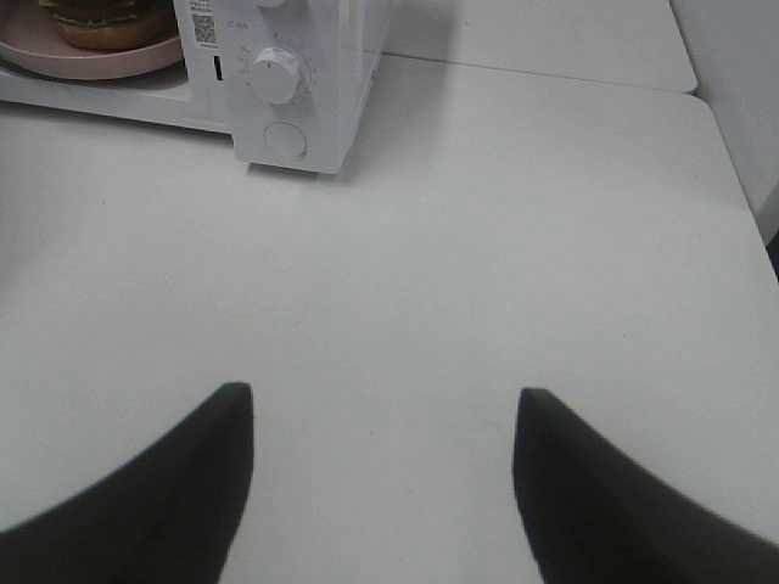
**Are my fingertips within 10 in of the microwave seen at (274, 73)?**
No.

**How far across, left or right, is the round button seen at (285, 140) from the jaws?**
Left: 3.0 in.

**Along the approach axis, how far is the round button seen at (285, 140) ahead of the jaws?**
~15.7 in.

